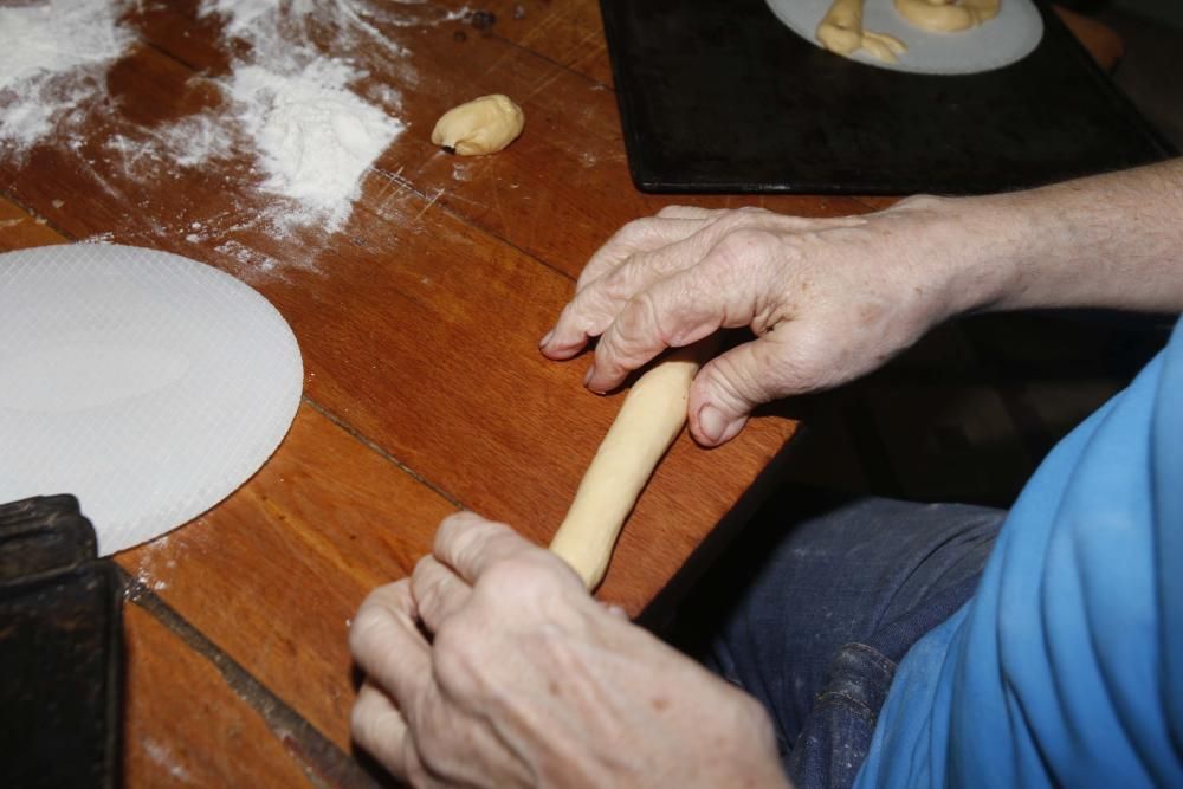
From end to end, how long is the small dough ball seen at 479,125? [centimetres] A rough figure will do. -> The overall length of the small dough ball seen at 479,125 works out to 5 centimetres.
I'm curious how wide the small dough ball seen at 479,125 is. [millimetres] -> A gripper closing on the small dough ball seen at 479,125 needs an opening of about 27 millimetres.
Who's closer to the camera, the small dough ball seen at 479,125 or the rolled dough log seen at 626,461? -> Between the small dough ball seen at 479,125 and the rolled dough log seen at 626,461, the one that comes first in depth is the rolled dough log.
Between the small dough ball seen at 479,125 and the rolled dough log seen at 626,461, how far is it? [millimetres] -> The distance of the rolled dough log seen at 626,461 from the small dough ball seen at 479,125 is about 206 millimetres.
